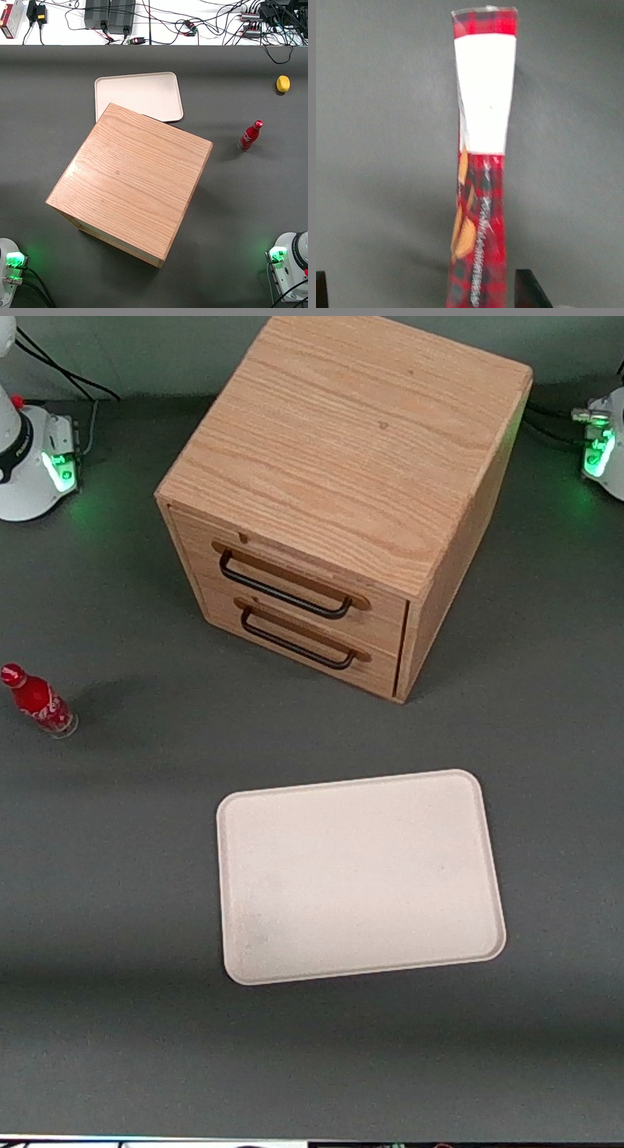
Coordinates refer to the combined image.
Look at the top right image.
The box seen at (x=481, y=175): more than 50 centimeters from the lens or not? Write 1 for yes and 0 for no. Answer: 0
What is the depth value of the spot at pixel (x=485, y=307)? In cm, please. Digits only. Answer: 20.9
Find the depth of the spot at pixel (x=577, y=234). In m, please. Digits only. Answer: 0.305
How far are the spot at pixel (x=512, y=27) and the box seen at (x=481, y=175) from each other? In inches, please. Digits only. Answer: 3.7
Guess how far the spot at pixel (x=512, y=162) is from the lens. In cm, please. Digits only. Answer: 30.9
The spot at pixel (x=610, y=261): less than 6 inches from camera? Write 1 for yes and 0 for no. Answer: 0
